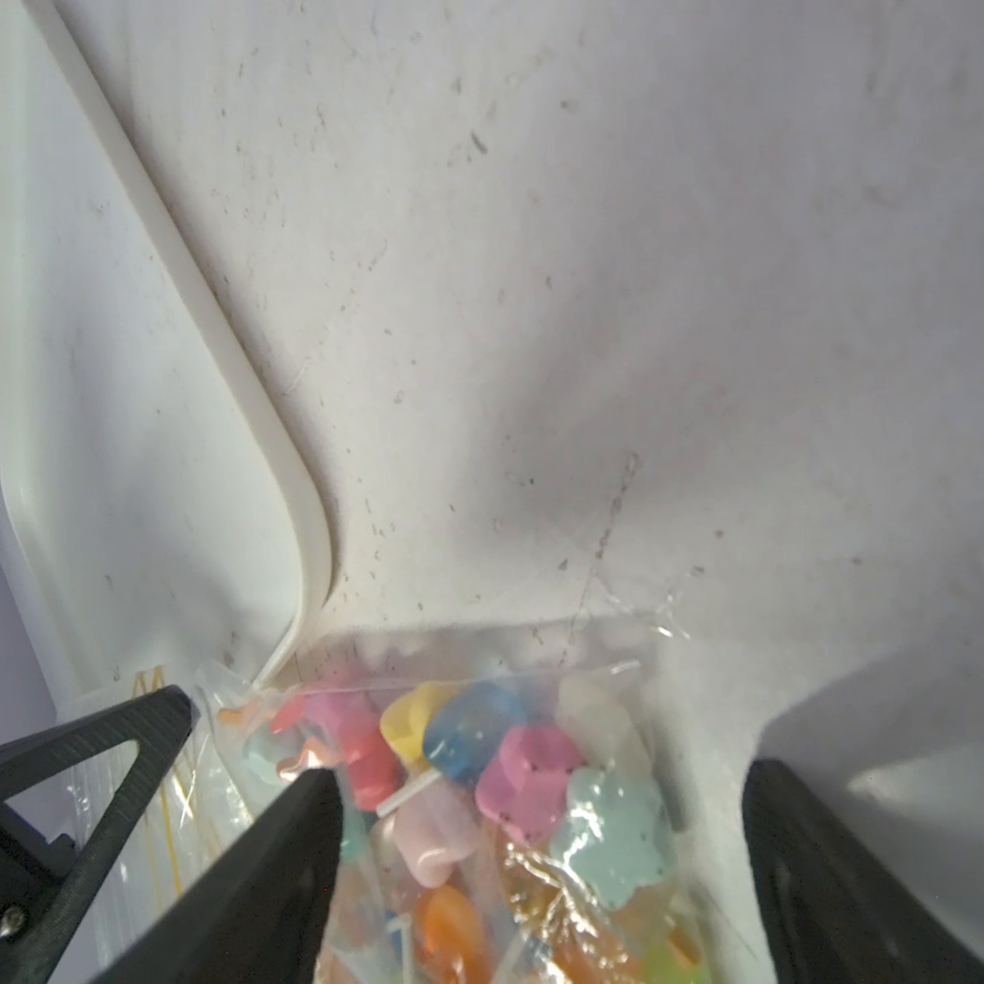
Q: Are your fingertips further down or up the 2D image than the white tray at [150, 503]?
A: Down
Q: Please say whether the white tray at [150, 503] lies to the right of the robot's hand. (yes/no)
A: No
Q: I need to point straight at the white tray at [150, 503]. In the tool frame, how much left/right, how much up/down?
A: Left by 0.182m, down by 0.035m
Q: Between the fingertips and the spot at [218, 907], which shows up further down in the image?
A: The spot at [218, 907]
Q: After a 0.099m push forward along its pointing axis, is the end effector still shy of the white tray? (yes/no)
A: Yes
